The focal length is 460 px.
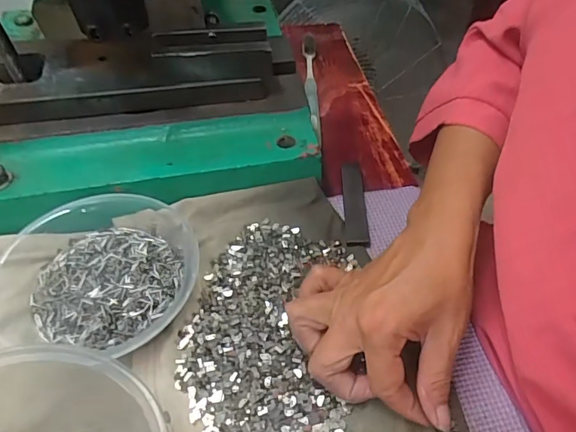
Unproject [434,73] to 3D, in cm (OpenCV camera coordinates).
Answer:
(37.7, -36.3, 116.9)

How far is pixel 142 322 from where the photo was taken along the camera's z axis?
0.312 meters

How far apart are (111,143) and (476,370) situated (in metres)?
0.312

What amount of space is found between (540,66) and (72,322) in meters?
0.316

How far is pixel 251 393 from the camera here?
0.929 feet

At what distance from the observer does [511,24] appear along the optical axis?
0.315m

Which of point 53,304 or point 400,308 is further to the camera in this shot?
point 53,304

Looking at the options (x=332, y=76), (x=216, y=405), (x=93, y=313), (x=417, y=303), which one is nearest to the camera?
(x=417, y=303)

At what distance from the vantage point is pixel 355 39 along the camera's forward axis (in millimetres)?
1096

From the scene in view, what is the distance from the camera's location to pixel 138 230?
0.353 m

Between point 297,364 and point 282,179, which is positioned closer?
point 297,364

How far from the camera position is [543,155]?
0.222m

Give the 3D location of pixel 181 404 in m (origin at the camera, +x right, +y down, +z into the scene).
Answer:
(-0.064, 0.117, 0.293)

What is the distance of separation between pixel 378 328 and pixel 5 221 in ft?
0.917

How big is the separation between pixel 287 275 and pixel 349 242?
62 millimetres

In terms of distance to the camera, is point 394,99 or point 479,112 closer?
point 479,112

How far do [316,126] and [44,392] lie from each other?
1.023 ft

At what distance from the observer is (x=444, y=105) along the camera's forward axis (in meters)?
0.347

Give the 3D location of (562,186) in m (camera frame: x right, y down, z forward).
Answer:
(0.131, -0.015, 0.207)

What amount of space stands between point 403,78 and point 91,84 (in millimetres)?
913

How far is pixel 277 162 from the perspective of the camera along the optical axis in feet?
1.212

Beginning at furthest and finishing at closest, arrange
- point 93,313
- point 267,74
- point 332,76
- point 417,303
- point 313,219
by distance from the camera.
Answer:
point 332,76
point 267,74
point 313,219
point 93,313
point 417,303

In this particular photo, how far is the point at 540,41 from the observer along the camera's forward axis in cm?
23.8
